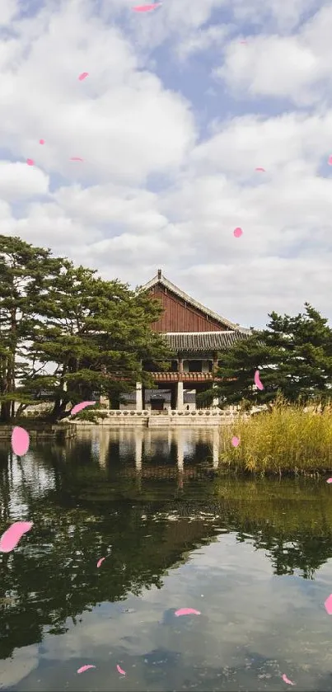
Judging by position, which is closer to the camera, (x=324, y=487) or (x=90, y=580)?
(x=90, y=580)

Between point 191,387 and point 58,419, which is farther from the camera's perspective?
point 191,387

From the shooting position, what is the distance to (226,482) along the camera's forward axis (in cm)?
1436

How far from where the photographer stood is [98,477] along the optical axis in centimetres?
1537

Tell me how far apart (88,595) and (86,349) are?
21.3m

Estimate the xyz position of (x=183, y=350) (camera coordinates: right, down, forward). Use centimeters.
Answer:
(146, 42, 4922)

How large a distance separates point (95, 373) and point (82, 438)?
13.7ft

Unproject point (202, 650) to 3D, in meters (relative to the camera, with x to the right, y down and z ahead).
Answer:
(0.33, 2.74, 5.24)

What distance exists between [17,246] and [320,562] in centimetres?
2400

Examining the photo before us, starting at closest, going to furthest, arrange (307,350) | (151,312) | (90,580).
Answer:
(90,580) < (307,350) < (151,312)

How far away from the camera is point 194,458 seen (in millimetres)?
20359

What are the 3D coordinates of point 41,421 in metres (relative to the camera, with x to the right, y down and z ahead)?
(-6.52, 3.97, 30.52)

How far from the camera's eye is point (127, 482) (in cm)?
1438

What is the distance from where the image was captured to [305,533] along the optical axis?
9.11m

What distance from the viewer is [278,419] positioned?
15.3 metres

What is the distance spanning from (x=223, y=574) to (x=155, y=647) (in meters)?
2.15

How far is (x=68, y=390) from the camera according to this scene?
28938 millimetres

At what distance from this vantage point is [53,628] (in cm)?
574

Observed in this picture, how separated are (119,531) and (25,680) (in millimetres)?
4555

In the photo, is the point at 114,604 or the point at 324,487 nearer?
the point at 114,604

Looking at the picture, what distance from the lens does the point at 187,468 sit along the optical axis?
17297mm

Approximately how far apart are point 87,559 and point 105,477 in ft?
25.4

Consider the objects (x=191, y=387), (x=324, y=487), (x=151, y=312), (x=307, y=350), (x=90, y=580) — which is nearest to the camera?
(x=90, y=580)
